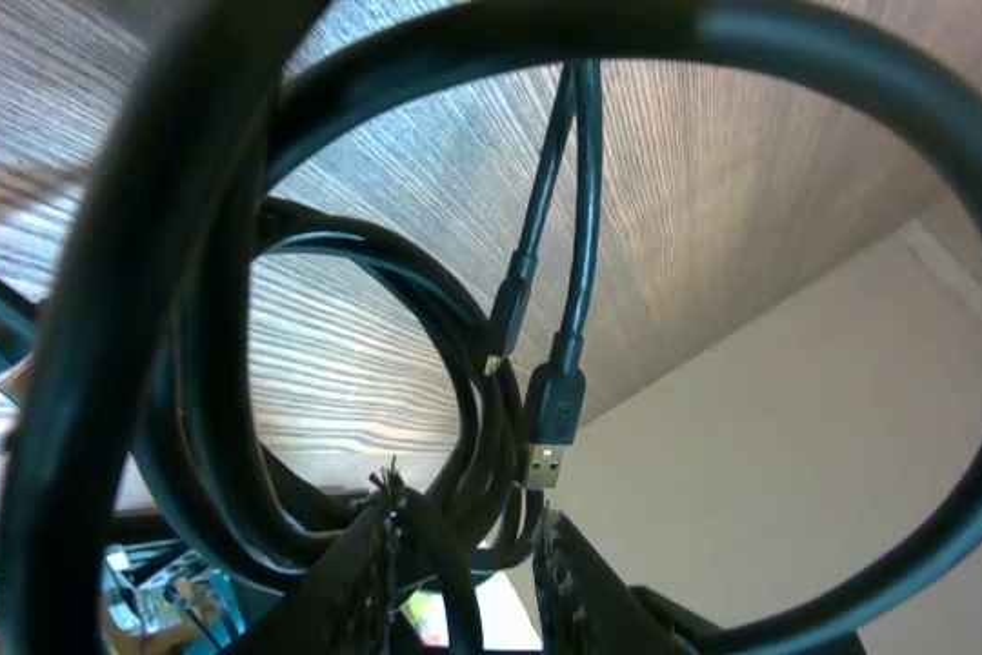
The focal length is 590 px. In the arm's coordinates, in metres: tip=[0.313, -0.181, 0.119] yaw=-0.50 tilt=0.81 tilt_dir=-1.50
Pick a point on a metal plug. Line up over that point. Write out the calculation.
Metal plug: at (548, 453)
Going straight down, the gripper lands at: (208, 43)
Offset right in the image ≈ 0.033 m
Offset up in the image ≈ -0.056 m
Image right, in the arm's axes = (cos(yaw), sin(yaw)) = (cos(-0.50), sin(-0.50)) = (0.878, -0.479)
Image up, in the arm's axes = (-sin(yaw), cos(yaw)) = (0.479, 0.878)
Move = offset right × image right + offset up × image up = 0.033 × (0.878, -0.479) + (-0.056) × (0.479, 0.878) = (0.002, -0.065) m
New position = tip + move = (0.313, -0.181) + (0.002, -0.065) = (0.315, -0.246) m
Length of the move = √(0.002² + (-0.065)²) = 0.065 m
Lined up to begin with (within 0.02 m)? 0.065 ≥ 0.02, so no
